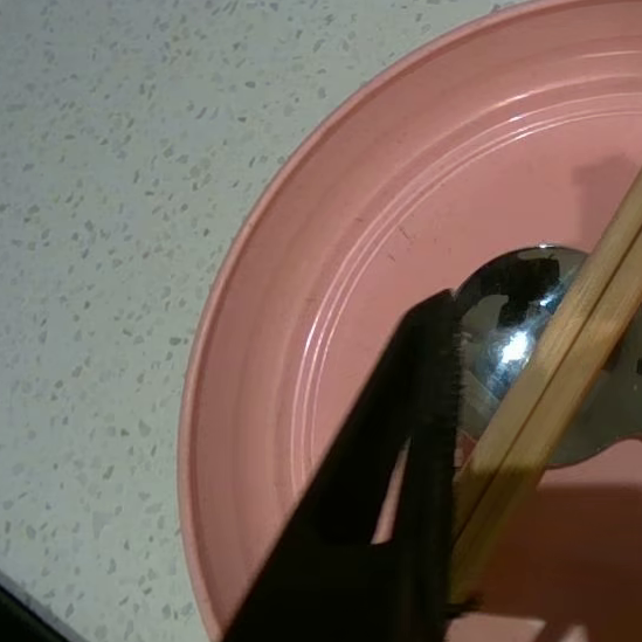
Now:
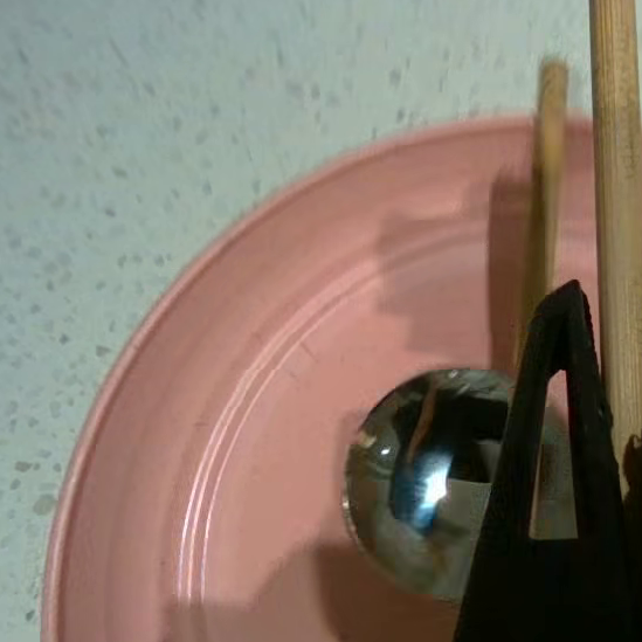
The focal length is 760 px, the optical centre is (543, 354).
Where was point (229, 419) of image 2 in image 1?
[335, 295]
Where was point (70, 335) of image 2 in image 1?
[211, 229]
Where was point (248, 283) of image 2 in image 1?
[348, 170]
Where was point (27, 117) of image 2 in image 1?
[177, 40]
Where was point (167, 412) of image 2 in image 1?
[281, 287]
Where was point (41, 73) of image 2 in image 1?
out of view
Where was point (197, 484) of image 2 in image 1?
[307, 352]
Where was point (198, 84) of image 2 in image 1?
out of view
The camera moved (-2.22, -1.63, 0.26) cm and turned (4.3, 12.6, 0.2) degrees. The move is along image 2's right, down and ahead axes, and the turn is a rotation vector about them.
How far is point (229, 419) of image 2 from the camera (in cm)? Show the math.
Match in image 1: (335, 295)
Lens distortion: small
Without the rotation = (335, 295) rotated by (-4.3, -12.6, -0.2) degrees = (141, 351)
Shift in x = 141 − 229 = -88 px
Pixels from centre = 141 − 543 = -402 px
Depth = (focal length × move right − pixels from centre × move ahead) / shift = (760 × (-2.22) − (-402) × 0.26) / (-88) = (-1687.2 − (-104.52)) / (-88) = -1582.68 / (-88) = 18.0 cm
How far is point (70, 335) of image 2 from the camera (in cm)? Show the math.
Match in image 1: (211, 229)
Lens distortion: small
Without the rotation = (211, 229) rotated by (-4.3, -12.6, -0.2) degrees = (-9, 276)
Shift in x = -9 − 70 = -79 px
Pixels from centre = -9 − 543 = -552 px
Depth = (focal length × move right − pixels from centre × move ahead) / shift = (760 × (-2.22) − (-552) × 0.26) / (-79) = (-1687.2 − (-143.52)) / (-79) = -1543.68 / (-79) = 19.5 cm
